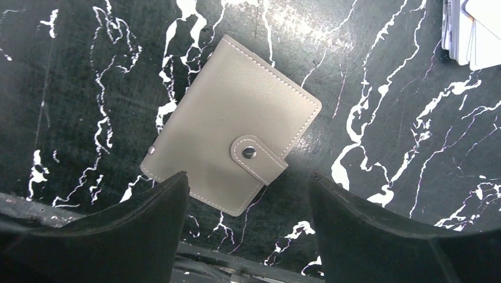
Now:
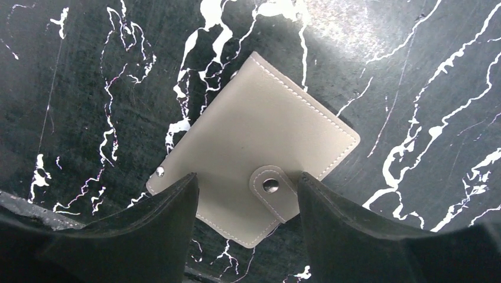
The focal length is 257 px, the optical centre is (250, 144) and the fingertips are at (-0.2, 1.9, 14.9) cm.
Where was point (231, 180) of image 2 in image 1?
[214, 151]
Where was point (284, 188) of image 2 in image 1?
[261, 154]
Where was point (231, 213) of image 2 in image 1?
[218, 184]
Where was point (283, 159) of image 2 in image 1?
[258, 128]
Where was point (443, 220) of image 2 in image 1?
[401, 167]
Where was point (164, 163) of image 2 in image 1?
[155, 143]
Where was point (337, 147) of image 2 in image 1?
[304, 113]
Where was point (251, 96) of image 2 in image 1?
[226, 74]
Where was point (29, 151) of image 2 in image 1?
[26, 149]
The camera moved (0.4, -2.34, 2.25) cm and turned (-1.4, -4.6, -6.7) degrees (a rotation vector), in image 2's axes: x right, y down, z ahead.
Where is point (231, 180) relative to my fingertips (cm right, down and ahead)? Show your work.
In image 1: (214, 151)
Lens distortion: small
Corrected for the turn = (214, 151) rotated by (1.4, 4.6, 6.7) degrees = (235, 142)
Disparity in y = 142 − 180 = -38 px
Pixels from centre = 142 − 144 = -2 px
Depth = (focal length × move down − pixels from centre × move ahead) / disparity = (257 × (-2.34) − (-2) × 2.25) / (-38) = (-601.38 − (-4.5)) / (-38) = -596.88 / (-38) = 15.7 cm
Right of the camera = (x − centre x) × depth / focal length = (231 − 250) × 15.7 / 257 = -1.2 cm
Down from the camera = (y − centre y) × depth / focal length = (180 − 144) × 15.7 / 257 = 2.2 cm
From the fingertips = (right, down, depth) − fingertips = (-1.2, 2.2, 15.7) − (-0.2, 1.9, 14.9) = (-1.0, 0.3, 0.8) cm
Is that point where the fingertips would close? yes
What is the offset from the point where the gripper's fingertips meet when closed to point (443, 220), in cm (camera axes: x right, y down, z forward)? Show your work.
In image 1: (401, 167)
Lens distortion: small
Corrected for the turn = (401, 167) rotated by (1.4, 4.6, 6.7) degrees = (426, 181)
Disparity in y = 181 − 220 = -39 px
Pixels from centre = 181 − 144 = 37 px
Depth = (focal length × move down − pixels from centre × move ahead) / disparity = (257 × (-2.34) − 37 × 2.25) / (-39) = (-601.38 − 83.25) / (-39) = -684.63 / (-39) = 17.6 cm
Right of the camera ≈ 13.4 cm
Down from the camera ≈ 5.3 cm
From the fingertips = (right, down, depth) − fingertips = (13.4, 5.3, 17.6) − (-0.2, 1.9, 14.9) = (13.6, 3.4, 2.7) cm
Is that point where the fingertips would close? no
